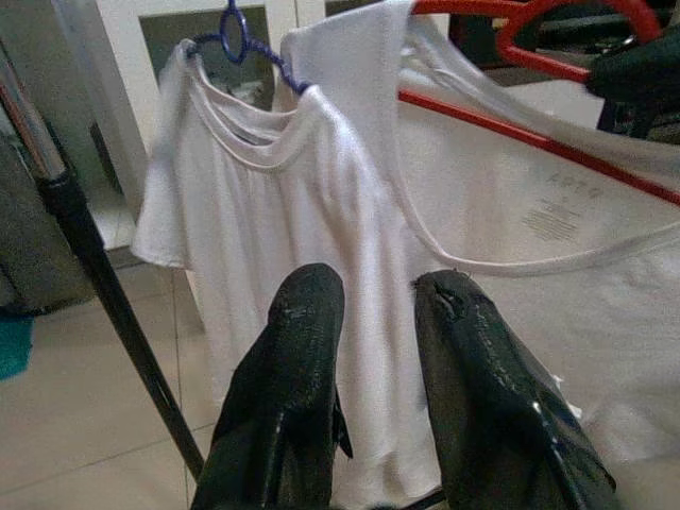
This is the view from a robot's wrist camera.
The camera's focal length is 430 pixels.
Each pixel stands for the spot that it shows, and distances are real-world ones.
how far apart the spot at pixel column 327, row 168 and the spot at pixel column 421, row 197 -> 73 millimeters
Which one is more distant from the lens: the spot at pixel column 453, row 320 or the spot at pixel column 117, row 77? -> the spot at pixel column 117, row 77
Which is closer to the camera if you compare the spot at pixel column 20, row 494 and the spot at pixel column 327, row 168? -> the spot at pixel column 327, row 168
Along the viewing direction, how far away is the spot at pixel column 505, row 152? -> 284 millimeters
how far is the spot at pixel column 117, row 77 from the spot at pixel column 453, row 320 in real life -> 923 millimeters
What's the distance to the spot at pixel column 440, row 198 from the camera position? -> 317 millimeters
